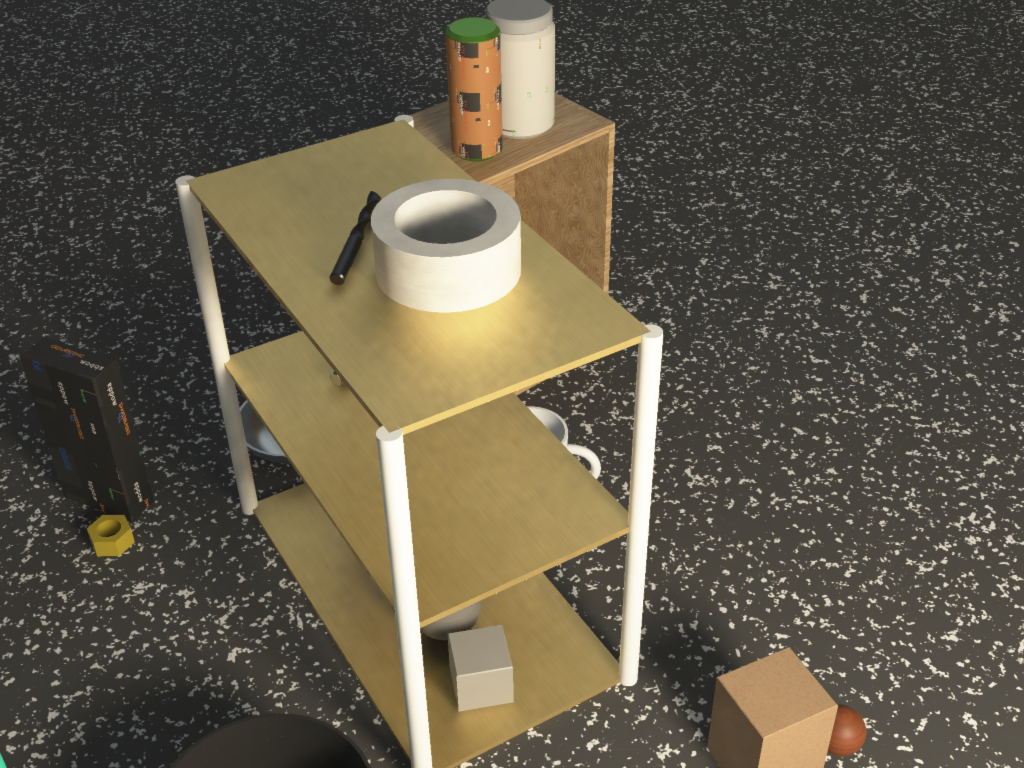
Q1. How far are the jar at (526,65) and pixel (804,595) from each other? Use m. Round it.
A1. Close to 0.6 m.

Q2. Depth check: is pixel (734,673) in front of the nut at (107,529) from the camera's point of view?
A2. yep

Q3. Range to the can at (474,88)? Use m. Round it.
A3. I'd say 1.2 m.

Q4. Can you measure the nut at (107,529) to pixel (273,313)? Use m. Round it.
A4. Best guess: 0.4 m.

